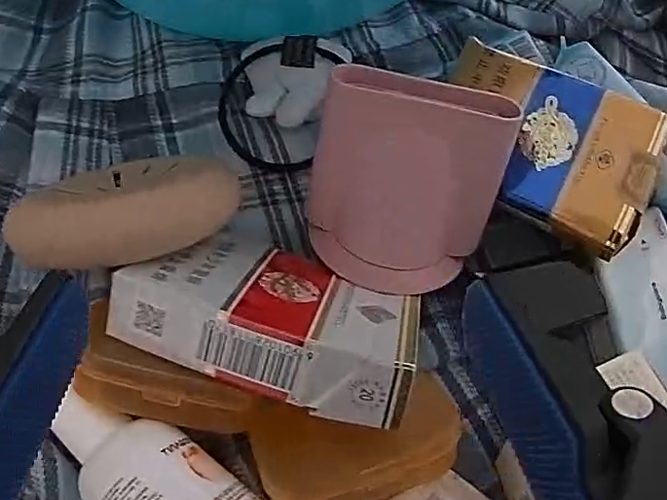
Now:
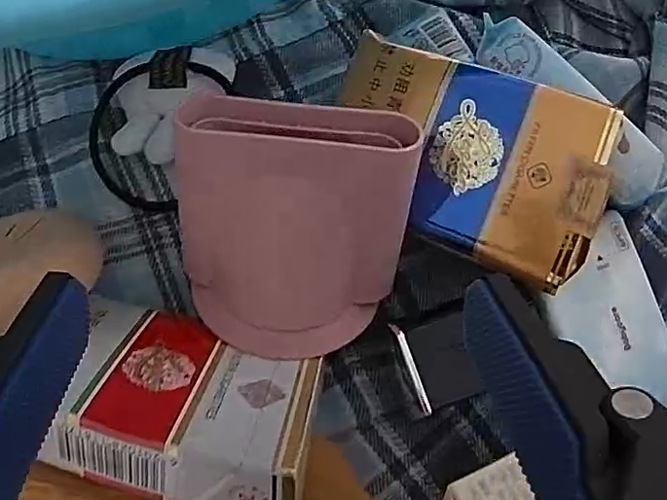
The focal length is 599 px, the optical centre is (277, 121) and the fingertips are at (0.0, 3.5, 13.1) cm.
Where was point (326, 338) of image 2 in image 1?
[425, 279]
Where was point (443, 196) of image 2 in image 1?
[526, 172]
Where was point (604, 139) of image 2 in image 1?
[655, 137]
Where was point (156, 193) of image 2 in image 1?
[274, 155]
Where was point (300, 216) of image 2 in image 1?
[414, 171]
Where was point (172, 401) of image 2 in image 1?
[306, 310]
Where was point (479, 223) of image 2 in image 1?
[554, 195]
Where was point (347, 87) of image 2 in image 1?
[453, 77]
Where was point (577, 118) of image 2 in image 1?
[636, 118]
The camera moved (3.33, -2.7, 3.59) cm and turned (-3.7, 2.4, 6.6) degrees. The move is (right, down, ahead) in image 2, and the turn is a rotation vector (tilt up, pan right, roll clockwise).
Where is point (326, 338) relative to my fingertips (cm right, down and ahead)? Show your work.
Same point in image 1: (425, 279)
Lens distortion: small
Corrected for the turn = (425, 279) rotated by (3.7, -2.4, -6.6) degrees = (411, 221)
Disparity in y = 221 - 338 = -117 px
Pixels from centre = 221 - 121 = 100 px
Depth = (focal length × move down - pixels from centre × move ahead) / disparity = (599 × (-2.7) - 100 × 3.59) / (-117) = (-1617.3 - 359) / (-117) = -1976.3 / (-117) = 16.9 cm
Right of the camera ≈ 1.5 cm
Down from the camera ≈ 6.4 cm
From the fingertips = (right, down, depth) - fingertips = (1.5, 6.4, 16.9) - (0.0, 3.5, 13.1) = (1.5, 2.9, 3.8) cm
Would closing now pinch that exact spot? no
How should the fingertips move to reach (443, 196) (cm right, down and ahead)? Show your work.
Same point in image 1: (526, 172)
Lens distortion: noticeable, but triangulation still works here
Corrected for the turn = (526, 172) rotated by (3.7, -2.4, -6.6) degrees = (499, 106)
Disparity in y = 106 - 196 = -90 px
Pixels from centre = 106 - 121 = -15 px
Depth = (focal length × move down - pixels from centre × move ahead) / disparity = (599 × (-2.7) - (-15) × 3.59) / (-90) = (-1617.3 - (-53.85)) / (-90) = -1563.45 / (-90) = 17.4 cm
Right of the camera ≈ 5.0 cm
Down from the camera ≈ 2.3 cm
From the fingertips = (right, down, depth) - fingertips = (5.0, 2.3, 17.4) - (0.0, 3.5, 13.1) = (5.0, -1.2, 4.3) cm
Would closing now pinch that exact spot? no
